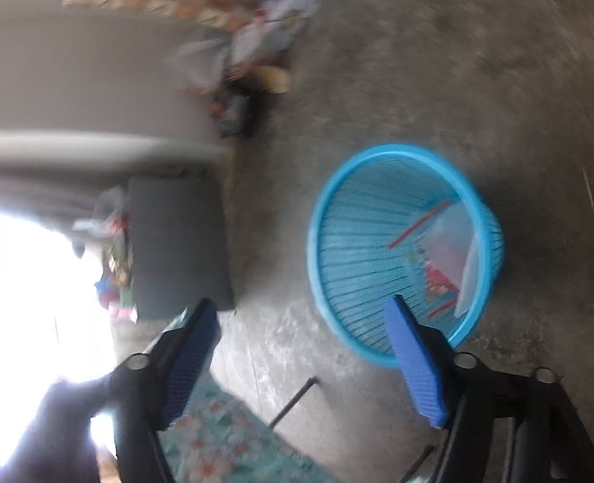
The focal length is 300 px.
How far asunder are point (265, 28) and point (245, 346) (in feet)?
3.707

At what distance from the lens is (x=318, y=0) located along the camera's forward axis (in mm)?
670

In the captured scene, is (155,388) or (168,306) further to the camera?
(168,306)

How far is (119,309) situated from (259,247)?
0.696 m

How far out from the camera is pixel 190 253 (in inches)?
43.43

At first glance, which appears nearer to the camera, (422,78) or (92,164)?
(422,78)

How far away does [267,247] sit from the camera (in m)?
0.927

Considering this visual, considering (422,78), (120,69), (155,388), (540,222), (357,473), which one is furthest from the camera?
(120,69)

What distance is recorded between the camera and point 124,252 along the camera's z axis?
1.020 metres

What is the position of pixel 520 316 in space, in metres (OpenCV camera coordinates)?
(0.335, 0.118, 0.342)

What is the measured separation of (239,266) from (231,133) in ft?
1.612

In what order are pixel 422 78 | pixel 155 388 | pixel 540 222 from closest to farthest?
pixel 155 388 → pixel 540 222 → pixel 422 78

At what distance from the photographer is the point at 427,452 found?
0.439 meters

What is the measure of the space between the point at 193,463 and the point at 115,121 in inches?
42.80

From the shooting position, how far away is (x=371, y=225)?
43.8 centimetres

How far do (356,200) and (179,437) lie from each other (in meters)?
0.436

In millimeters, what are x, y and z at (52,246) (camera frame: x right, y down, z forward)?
(-1922, 61, 1735)

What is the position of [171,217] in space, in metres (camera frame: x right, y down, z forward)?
(-0.494, -0.090, 1.087)

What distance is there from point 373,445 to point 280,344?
420mm

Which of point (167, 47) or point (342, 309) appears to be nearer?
point (342, 309)

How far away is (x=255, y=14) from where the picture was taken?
0.808 meters

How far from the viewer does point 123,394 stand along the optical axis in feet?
0.236

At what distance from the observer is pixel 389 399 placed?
1.789ft
